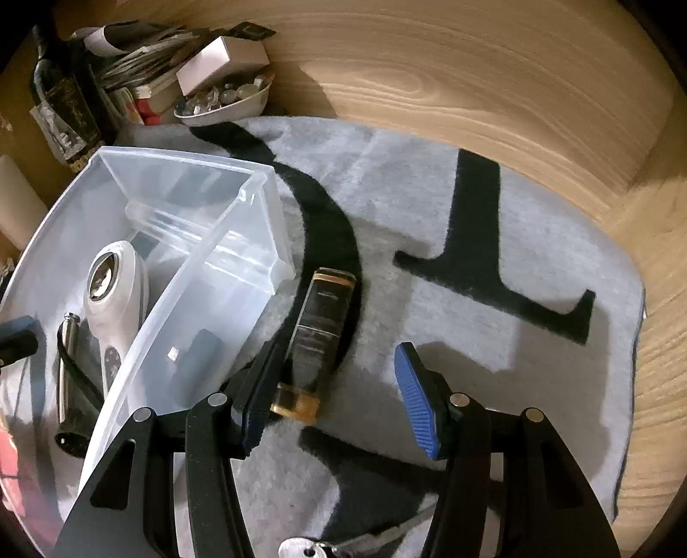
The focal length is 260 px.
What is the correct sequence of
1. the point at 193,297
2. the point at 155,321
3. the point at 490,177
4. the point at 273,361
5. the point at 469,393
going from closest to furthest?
the point at 155,321, the point at 273,361, the point at 469,393, the point at 193,297, the point at 490,177

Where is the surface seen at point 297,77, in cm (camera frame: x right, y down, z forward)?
(-4.5, -23.2, 22.8)

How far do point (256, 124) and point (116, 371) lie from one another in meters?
0.233

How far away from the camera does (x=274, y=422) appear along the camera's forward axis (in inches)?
4.64

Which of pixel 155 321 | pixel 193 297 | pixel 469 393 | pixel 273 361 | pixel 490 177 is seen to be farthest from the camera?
pixel 490 177

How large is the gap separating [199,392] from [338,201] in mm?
151

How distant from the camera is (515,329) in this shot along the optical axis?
0.138 m

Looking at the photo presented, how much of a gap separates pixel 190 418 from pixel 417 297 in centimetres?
12.9

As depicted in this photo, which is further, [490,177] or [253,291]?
[490,177]

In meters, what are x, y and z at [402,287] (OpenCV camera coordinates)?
(0.038, 0.001, 0.152)

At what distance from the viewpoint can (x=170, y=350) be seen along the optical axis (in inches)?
5.17

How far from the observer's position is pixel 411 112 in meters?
0.226

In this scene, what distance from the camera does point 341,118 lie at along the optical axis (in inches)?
10.20

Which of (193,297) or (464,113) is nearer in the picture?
(193,297)

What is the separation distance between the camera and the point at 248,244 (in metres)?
0.134

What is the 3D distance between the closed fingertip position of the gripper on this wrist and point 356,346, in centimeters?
1.3

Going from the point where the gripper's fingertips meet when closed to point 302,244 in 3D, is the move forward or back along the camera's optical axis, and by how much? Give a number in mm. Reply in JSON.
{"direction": "forward", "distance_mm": 35}

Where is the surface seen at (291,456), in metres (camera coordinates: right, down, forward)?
(-0.022, 0.084, 0.110)

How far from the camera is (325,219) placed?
0.568 feet

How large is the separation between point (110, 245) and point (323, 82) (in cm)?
25.6

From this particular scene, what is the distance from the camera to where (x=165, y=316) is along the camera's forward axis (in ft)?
0.215

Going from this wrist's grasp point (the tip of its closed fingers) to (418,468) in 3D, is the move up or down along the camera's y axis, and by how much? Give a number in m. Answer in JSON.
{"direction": "down", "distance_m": 0.056}

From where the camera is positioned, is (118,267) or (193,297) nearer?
(118,267)

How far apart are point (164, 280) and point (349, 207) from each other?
0.448ft

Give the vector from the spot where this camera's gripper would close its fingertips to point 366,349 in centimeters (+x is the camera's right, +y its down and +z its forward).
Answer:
(1.4, -0.3, 0.7)

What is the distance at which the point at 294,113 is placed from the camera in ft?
0.878

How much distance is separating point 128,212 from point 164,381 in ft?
0.466
